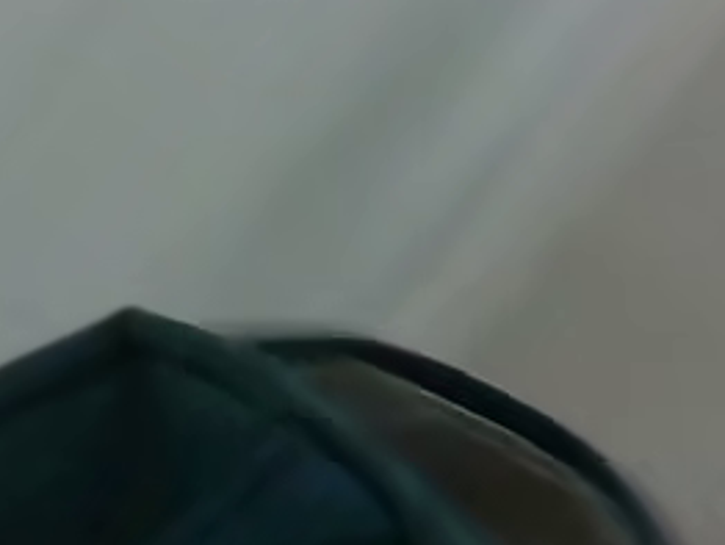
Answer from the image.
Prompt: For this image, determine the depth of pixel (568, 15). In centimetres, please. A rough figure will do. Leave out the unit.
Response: 122

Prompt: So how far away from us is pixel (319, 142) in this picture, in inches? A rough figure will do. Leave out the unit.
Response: 38

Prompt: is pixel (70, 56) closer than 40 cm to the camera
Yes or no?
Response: No.

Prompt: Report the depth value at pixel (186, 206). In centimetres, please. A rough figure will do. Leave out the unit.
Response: 85

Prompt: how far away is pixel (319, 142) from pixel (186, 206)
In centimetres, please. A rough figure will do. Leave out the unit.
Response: 13

